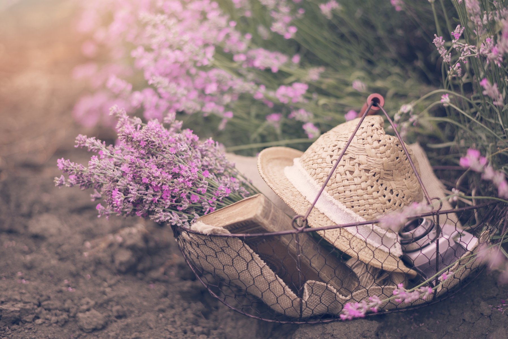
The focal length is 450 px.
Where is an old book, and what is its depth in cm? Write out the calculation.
Position in the image: (283, 246)
Opposite edges: (222, 208), (353, 290)
Size in the image = √((353 - 222)² + (290 - 208)²) = 155 px
Actual size ≈ 20.5 cm
Distance from the camera = focal length · actual size / size in the image = 450 · 20.5 / 155 = 59.5 cm
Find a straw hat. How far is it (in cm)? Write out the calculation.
Position in the image: (349, 187)
Opposite edges: (271, 147), (414, 272)
Size in the image = √((414 - 271)² + (272 - 147)²) = 190 px
Actual size ≈ 24.6 cm
Distance from the camera = focal length · actual size / size in the image = 450 · 24.6 / 190 = 58.3 cm
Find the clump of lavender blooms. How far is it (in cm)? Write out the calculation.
Position in the image: (155, 173)
Opposite edges: (58, 161), (254, 190)
Size in the image = √((254 - 58)² + (190 - 161)²) = 198 px
Actual size ≈ 26.3 cm
Distance from the camera = focal length · actual size / size in the image = 450 · 26.3 / 198 = 59.8 cm
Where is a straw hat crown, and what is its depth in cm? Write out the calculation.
Position in the image: (363, 168)
Opposite edges: (315, 142), (421, 198)
Size in the image = √((421 - 315)² + (198 - 142)²) = 120 px
Actual size ≈ 15.6 cm
Distance from the camera = focal length · actual size / size in the image = 450 · 15.6 / 120 = 58.5 cm
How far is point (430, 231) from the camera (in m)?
0.618
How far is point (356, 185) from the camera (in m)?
0.577
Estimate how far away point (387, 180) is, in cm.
59.1
